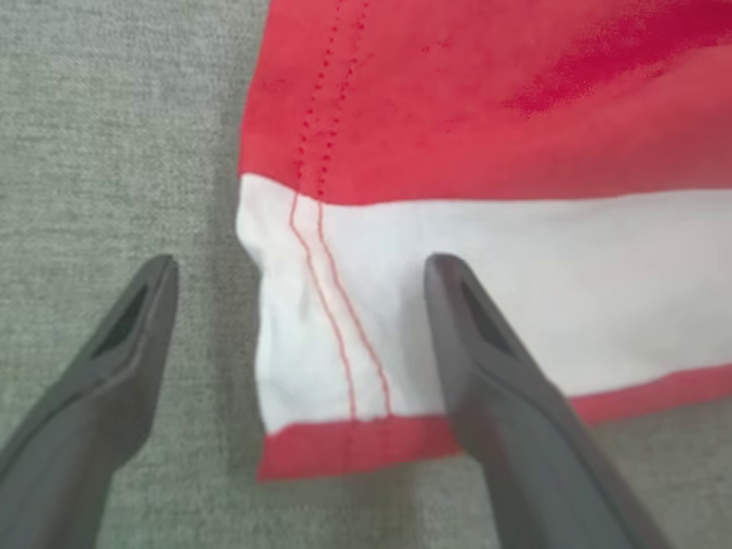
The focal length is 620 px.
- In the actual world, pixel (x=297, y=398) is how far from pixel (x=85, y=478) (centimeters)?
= 3.9
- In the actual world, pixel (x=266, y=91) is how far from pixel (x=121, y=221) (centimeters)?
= 4.2
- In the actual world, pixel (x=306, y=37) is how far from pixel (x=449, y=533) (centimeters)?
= 10.2
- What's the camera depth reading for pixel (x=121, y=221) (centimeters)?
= 11.4
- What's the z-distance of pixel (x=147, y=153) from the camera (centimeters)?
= 12.3
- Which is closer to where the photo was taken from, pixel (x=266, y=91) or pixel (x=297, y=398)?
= pixel (x=297, y=398)
